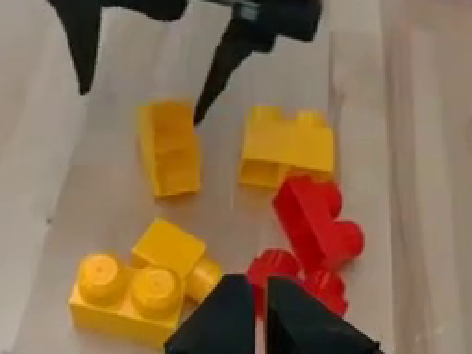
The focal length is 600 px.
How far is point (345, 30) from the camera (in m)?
0.538
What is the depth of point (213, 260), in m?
0.386
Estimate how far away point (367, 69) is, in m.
0.515
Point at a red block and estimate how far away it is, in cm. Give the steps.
Location: (308, 202)
Endpoints: (292, 177), (341, 266)
Apparent size = sqrt((341 - 292)^2 + (266 - 177)^2) = 102 px
True size: about 6.8 cm
Depth = focal length * true size / apparent size = 600 * 6.8 / 102 = 40.0 cm
